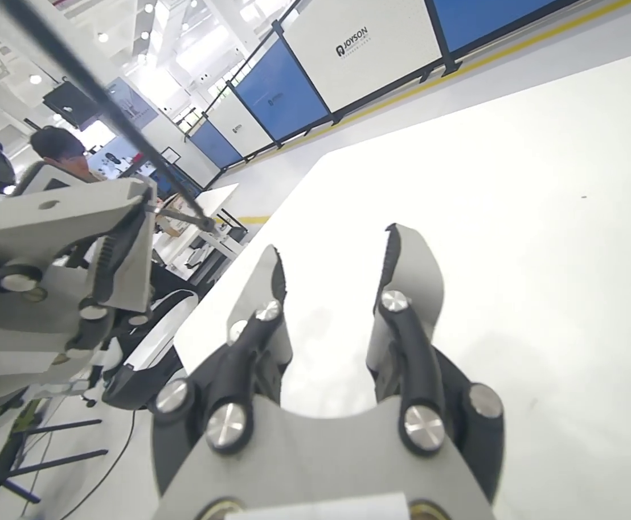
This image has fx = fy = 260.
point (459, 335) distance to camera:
0.21 metres.
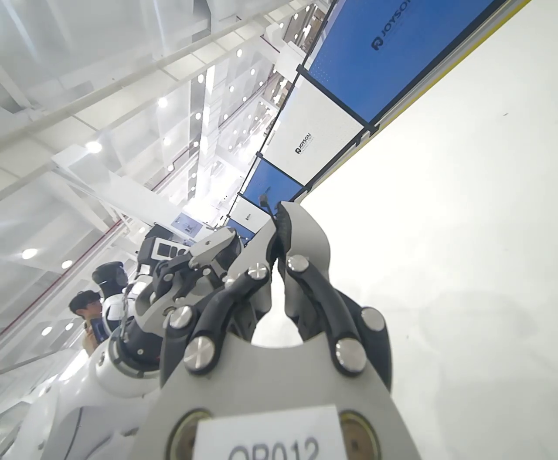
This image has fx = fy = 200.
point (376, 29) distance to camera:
1.53 metres.
